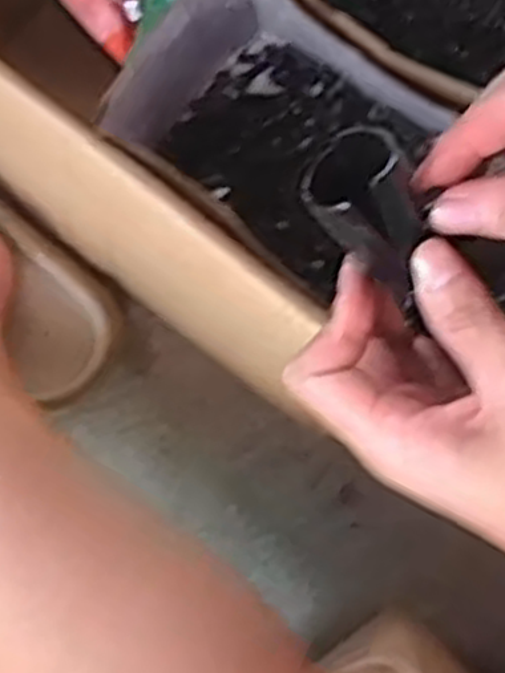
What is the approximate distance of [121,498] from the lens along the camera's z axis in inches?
17.97

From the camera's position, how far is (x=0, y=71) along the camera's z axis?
460 mm

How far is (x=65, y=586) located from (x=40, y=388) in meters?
0.151

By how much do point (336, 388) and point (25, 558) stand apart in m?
0.170

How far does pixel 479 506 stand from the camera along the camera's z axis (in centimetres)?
32.2

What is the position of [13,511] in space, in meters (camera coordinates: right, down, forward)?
(-0.103, 0.074, 0.436)

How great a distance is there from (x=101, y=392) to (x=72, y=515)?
0.141 m

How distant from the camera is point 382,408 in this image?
0.328 meters

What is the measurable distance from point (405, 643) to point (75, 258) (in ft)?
0.885

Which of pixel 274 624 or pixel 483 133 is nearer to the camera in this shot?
pixel 483 133

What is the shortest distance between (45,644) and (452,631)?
251 millimetres

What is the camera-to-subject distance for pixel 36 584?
416 mm

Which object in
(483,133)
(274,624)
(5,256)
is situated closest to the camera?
(483,133)

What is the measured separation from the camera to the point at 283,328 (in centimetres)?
44.1

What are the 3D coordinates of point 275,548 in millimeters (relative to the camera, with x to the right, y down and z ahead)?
(14, 118, 566)

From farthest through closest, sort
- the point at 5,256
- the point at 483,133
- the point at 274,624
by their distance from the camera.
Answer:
the point at 5,256 → the point at 274,624 → the point at 483,133

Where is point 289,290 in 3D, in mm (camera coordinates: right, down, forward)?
(17, -22, 444)

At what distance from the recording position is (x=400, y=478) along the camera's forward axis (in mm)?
329

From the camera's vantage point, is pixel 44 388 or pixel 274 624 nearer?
pixel 274 624

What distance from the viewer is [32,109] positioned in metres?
0.456

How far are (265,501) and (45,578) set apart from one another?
0.590 ft

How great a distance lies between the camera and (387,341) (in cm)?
36.9

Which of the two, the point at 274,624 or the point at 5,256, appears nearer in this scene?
the point at 274,624
